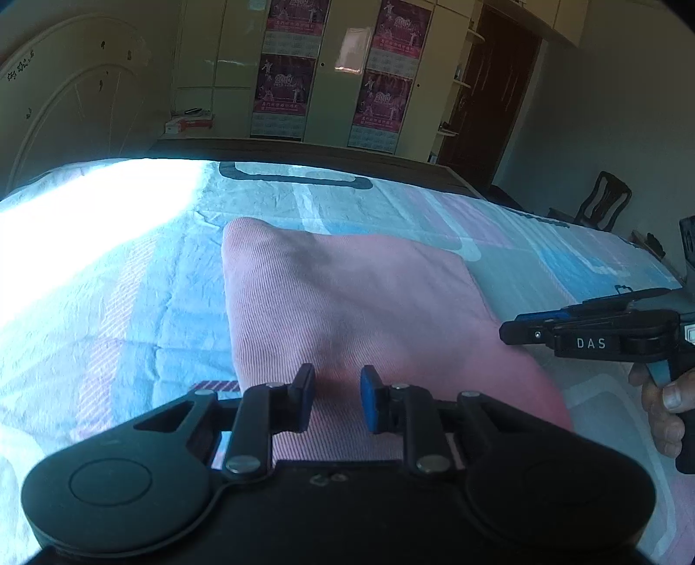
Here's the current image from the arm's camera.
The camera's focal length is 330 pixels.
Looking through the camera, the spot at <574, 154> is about 230.1 cm away.
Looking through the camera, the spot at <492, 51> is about 229.9 cm away.
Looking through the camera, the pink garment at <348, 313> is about 22.8 cm away.
